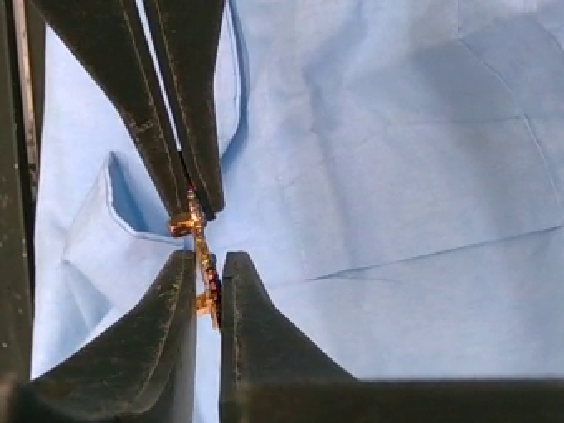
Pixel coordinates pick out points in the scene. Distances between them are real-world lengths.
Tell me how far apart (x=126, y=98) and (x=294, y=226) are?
0.653 feet

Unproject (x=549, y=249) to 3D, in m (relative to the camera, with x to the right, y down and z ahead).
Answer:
(0.105, 0.015, 0.262)

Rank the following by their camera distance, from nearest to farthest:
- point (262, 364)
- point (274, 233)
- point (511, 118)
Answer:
point (262, 364) → point (511, 118) → point (274, 233)

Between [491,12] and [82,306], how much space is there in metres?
0.237

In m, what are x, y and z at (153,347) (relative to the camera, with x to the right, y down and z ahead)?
(-0.018, 0.019, 0.091)

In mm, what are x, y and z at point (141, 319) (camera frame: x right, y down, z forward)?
(-22, 17, 102)

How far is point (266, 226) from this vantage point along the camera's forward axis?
316mm

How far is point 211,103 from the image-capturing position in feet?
0.411

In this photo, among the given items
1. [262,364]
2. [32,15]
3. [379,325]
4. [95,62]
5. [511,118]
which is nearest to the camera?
[262,364]

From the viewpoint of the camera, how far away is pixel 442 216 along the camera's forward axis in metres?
0.284

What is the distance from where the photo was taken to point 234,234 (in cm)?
32.4

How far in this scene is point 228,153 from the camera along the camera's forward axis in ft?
1.067

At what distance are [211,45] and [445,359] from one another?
20.8 cm

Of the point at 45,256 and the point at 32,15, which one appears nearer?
the point at 45,256

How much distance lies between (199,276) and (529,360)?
17.9 centimetres

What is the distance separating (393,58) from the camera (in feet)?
0.949

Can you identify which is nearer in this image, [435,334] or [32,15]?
[435,334]

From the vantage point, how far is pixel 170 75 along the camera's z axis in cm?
11.6

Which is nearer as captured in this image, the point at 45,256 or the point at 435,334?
the point at 435,334

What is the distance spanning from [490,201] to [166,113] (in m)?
0.185

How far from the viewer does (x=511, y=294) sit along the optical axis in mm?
271

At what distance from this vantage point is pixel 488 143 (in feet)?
0.895

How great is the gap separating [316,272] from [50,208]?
17.8cm
